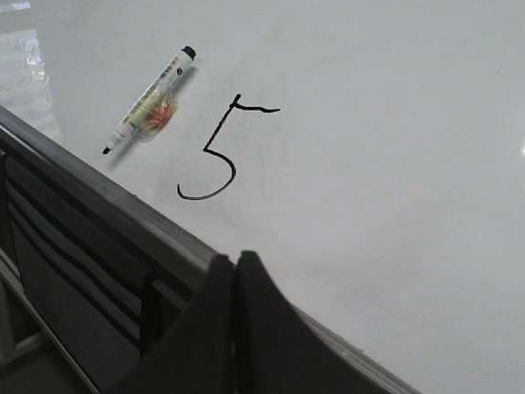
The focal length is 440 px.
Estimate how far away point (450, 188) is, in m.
0.284
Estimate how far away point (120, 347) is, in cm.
59.3
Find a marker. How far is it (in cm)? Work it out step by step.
Position in the image: (181, 64)
Opposite edges: (113, 148), (192, 48)
Size in the image = sqrt((192 - 113)^2 + (148 - 48)^2) = 127 px
Actual size: about 12.4 cm
Depth = focal length * actual size / size in the image = 440 * 12.4 / 127 = 43.0 cm
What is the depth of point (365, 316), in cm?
27.5
